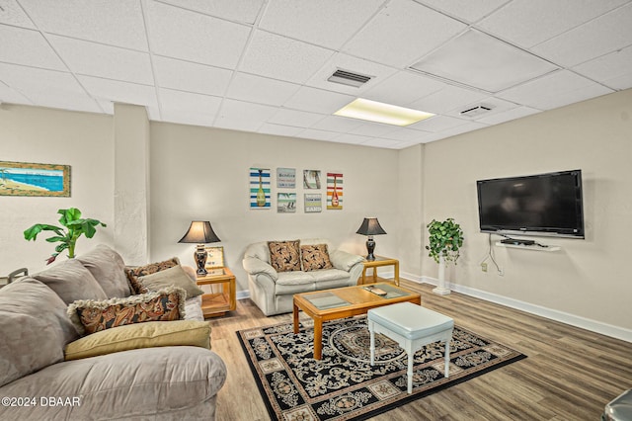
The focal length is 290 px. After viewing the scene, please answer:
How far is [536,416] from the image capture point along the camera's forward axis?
1973mm

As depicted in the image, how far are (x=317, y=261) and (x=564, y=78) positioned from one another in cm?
359

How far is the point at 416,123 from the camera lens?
422 centimetres

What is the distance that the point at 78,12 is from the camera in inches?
73.2

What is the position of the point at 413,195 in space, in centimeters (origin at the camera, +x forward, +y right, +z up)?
(575, 194, 31)

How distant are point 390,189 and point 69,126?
208 inches

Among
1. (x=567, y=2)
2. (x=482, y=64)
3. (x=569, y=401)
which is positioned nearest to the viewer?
(x=567, y=2)

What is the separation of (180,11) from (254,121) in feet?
7.28

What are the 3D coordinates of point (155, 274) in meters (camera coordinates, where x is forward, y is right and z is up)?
(2.88, -1.61, -0.64)

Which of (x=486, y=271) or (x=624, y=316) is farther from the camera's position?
(x=486, y=271)

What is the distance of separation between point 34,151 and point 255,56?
3174mm

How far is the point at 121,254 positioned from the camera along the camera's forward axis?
350 centimetres

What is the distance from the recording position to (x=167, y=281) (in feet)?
9.33

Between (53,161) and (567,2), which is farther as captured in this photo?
(53,161)

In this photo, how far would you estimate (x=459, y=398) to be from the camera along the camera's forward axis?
2160 mm

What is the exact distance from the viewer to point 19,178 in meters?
3.45

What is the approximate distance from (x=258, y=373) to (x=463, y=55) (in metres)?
3.19

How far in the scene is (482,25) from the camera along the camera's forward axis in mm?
1999

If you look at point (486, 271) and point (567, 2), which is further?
point (486, 271)

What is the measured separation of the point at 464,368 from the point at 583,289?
2.13m

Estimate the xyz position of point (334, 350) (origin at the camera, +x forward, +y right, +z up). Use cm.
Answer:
(284, 18, -138)

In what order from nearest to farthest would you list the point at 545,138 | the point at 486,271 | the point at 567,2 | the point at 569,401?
the point at 567,2
the point at 569,401
the point at 545,138
the point at 486,271

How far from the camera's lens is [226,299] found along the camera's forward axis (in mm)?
4008
